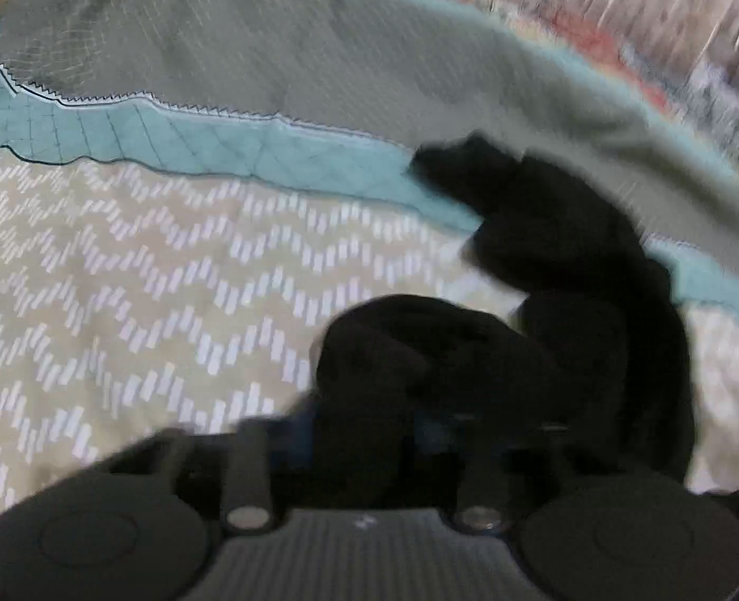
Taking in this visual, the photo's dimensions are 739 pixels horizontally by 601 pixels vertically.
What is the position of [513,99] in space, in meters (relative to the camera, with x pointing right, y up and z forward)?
(0.168, 0.235, 0.396)

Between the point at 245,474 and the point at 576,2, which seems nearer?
the point at 245,474

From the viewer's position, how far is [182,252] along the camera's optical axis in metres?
0.199

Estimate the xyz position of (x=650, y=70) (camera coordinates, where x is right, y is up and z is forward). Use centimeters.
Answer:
(78.2, 64.1, 73.9)

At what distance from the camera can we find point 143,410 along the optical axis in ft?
0.460

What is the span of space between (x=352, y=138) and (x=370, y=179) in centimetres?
5.6

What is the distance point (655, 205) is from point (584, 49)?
37.5 centimetres

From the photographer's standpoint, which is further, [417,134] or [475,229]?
[417,134]

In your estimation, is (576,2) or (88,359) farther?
(576,2)

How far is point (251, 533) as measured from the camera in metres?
0.055

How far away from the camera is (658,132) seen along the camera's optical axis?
1.364 ft

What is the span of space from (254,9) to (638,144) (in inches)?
20.14

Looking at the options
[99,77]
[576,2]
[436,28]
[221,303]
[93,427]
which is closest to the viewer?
[93,427]

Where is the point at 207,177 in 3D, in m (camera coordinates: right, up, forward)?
(-0.109, 0.084, 0.241)

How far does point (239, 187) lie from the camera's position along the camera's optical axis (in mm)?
240

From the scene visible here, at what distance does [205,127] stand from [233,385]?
220 mm

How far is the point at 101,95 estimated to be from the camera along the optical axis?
0.272m

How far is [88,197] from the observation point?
20.8cm

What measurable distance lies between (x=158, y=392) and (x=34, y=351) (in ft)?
0.252

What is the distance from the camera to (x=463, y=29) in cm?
36.8

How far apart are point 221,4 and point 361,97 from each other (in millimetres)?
207

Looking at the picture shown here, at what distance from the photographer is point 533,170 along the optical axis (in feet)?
0.887

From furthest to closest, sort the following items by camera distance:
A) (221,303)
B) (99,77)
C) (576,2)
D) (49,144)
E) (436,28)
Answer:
(576,2) > (436,28) > (99,77) > (49,144) > (221,303)
